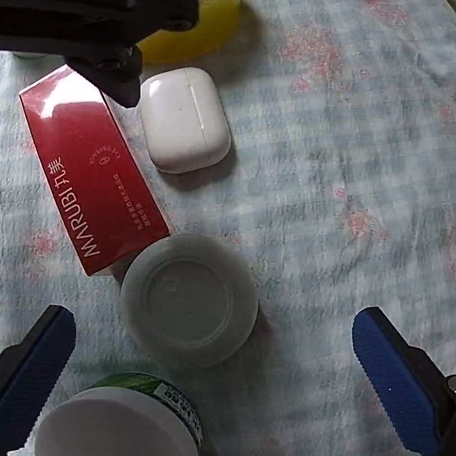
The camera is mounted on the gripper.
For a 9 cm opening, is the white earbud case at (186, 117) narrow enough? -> Yes
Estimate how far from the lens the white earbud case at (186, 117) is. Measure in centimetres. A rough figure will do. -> Around 18 cm
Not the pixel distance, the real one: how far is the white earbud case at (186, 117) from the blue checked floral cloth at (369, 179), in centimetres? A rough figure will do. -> Around 11 cm
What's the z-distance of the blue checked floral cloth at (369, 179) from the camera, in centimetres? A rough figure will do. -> Around 19 cm
